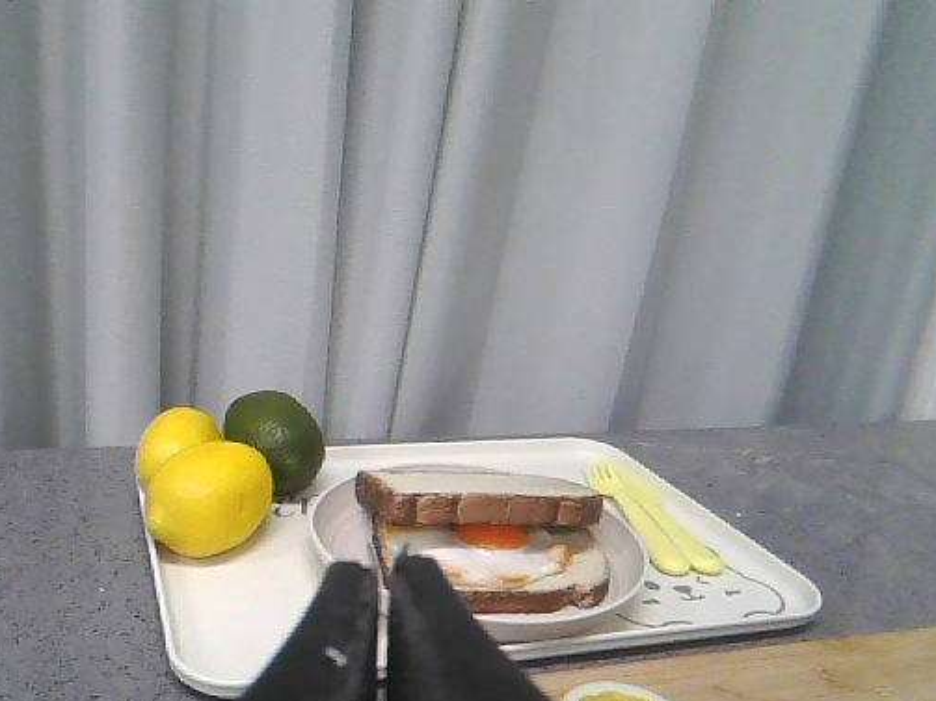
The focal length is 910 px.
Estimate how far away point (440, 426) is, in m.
0.797
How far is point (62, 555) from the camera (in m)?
0.534
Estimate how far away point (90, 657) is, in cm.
44.6
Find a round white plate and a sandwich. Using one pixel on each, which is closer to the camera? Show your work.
Round white plate: pixel (337, 519), depth ≈ 58.9 cm
Sandwich: pixel (512, 540), depth ≈ 52.6 cm
Depths: 52.6 < 58.9
Closer: sandwich
